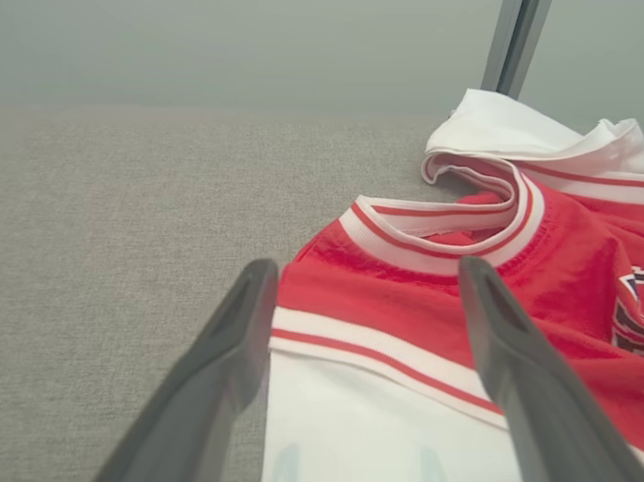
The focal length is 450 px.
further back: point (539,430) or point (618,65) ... point (618,65)
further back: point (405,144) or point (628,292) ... point (405,144)
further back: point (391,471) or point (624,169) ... point (624,169)
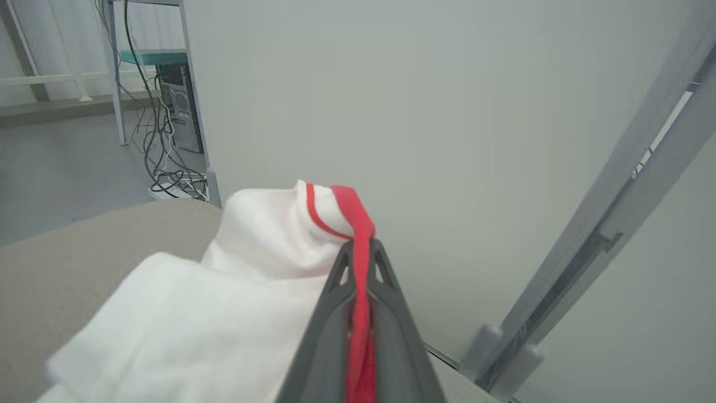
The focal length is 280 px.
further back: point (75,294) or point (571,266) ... point (571,266)
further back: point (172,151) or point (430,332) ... point (172,151)
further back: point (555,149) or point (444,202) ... point (444,202)
